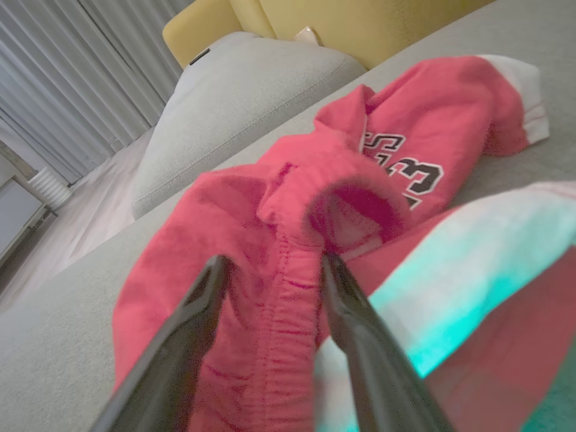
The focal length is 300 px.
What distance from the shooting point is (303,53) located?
2.255 ft

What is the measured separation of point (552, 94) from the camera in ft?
0.58

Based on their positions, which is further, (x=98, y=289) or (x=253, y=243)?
(x=98, y=289)

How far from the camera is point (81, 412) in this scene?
0.16 m

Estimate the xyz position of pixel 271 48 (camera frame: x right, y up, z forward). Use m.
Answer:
(-0.049, 0.483, 0.892)

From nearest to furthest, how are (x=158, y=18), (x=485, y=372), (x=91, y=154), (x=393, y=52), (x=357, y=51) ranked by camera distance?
(x=485, y=372)
(x=393, y=52)
(x=357, y=51)
(x=158, y=18)
(x=91, y=154)

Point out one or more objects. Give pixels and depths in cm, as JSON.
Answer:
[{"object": "crumpled red garment", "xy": [245, 203], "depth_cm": 15.3}]

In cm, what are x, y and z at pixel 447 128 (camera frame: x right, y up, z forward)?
(7.7, 4.3, 15.2)

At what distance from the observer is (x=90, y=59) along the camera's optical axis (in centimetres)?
306.1

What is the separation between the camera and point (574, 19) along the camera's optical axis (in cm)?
23.0

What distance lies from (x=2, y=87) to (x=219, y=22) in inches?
100.11

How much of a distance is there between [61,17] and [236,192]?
13.026 ft

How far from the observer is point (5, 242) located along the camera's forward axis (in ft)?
6.70

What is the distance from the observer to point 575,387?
84 mm

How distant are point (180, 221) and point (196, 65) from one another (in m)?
1.69

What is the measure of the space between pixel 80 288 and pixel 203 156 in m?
0.34

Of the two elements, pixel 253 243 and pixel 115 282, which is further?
pixel 115 282

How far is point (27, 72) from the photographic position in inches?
116.80
